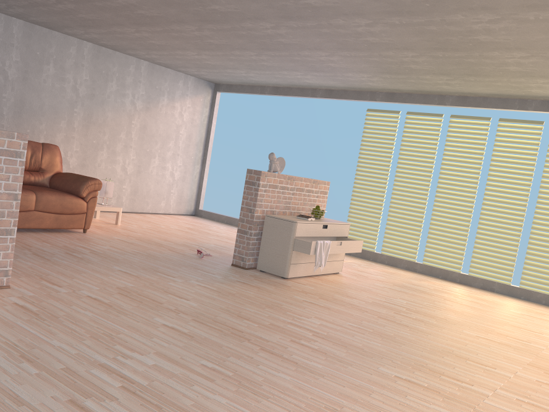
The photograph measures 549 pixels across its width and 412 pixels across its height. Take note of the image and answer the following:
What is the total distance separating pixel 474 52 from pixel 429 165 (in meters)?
2.68

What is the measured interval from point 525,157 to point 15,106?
6637 mm

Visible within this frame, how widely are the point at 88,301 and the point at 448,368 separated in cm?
245

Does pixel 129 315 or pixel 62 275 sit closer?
pixel 129 315

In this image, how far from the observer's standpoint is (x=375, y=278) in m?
6.57

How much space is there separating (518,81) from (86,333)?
5.21 m

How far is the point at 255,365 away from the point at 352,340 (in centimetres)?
106

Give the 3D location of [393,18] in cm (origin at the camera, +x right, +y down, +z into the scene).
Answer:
(98, -154, 453)

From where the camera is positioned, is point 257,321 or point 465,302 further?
point 465,302

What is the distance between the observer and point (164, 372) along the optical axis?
273 centimetres

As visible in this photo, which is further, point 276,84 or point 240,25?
point 276,84

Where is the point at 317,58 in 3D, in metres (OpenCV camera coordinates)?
(0.50, -1.75, 6.52)

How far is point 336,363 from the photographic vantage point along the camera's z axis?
330cm

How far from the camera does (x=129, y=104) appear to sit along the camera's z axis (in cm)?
867

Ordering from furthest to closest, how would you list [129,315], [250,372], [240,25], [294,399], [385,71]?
1. [385,71]
2. [240,25]
3. [129,315]
4. [250,372]
5. [294,399]

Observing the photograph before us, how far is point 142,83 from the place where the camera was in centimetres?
881

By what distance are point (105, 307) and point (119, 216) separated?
13.2 ft

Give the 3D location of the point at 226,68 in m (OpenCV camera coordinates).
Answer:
(-0.72, -2.06, 8.28)

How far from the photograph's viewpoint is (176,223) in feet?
28.3

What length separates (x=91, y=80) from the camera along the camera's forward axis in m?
8.06

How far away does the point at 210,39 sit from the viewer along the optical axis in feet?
21.2

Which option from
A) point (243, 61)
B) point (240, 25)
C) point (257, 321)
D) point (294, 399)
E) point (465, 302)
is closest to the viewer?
point (294, 399)

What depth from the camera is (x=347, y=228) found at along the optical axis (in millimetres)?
6458
